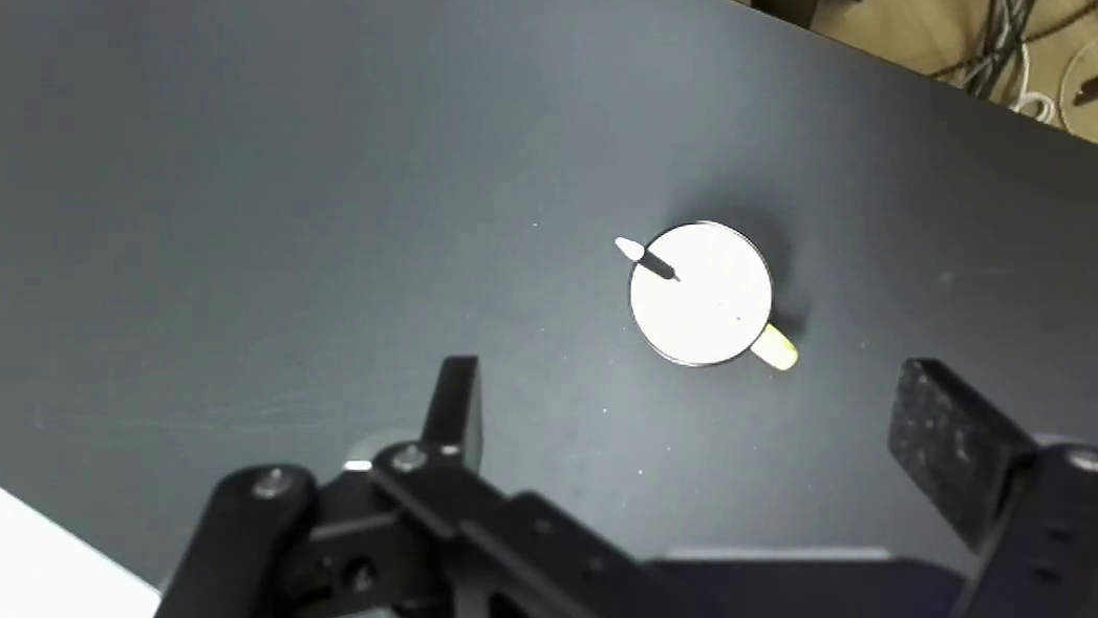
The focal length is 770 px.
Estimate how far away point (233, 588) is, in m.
0.088
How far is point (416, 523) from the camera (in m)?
0.104
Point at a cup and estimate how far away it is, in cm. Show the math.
Pixel: (700, 311)
Edges: (678, 225), (724, 361)
Size in pixels = sqrt((724 - 678)**2 + (361 - 225)**2) = 144 px
True size ~ 9.5 cm
Depth = focal length * true size / size in pixels = 770 * 9.5 / 144 = 50.8 cm
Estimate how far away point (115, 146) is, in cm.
71.2
